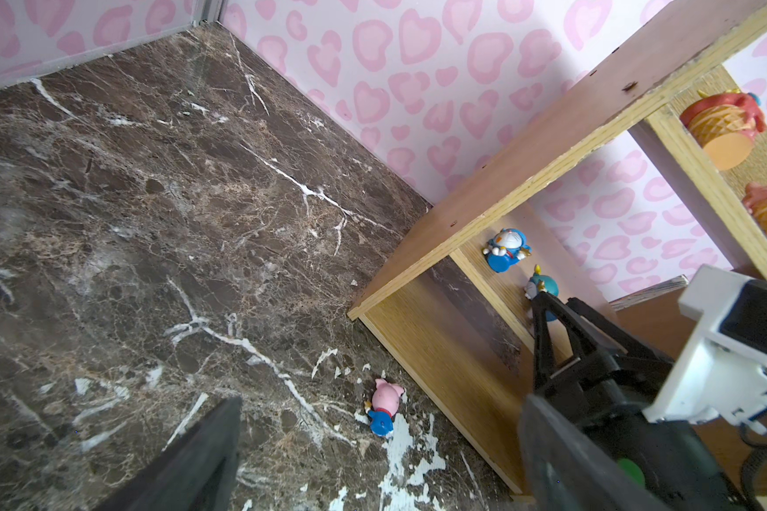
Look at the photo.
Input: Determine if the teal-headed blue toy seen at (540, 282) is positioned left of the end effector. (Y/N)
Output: N
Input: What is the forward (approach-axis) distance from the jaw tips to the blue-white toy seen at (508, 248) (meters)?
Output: The blue-white toy seen at (508, 248): 0.184 meters.
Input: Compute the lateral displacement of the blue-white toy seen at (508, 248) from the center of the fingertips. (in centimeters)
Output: Best guess: 11.8 centimeters to the right.
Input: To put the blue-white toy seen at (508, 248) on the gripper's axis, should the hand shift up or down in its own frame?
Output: For pointing at the blue-white toy seen at (508, 248), the required vertical shift in the gripper frame is down.
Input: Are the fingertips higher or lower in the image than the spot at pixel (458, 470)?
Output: In the image, the fingertips appear higher than the spot at pixel (458, 470).
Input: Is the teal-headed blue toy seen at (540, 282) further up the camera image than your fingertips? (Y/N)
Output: Y.
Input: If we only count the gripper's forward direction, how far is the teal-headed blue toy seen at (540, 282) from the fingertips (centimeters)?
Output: Around 17.1 centimeters forward.
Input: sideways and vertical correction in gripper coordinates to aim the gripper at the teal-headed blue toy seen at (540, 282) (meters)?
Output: You'd move 0.148 meters to the right and 0.067 meters down.
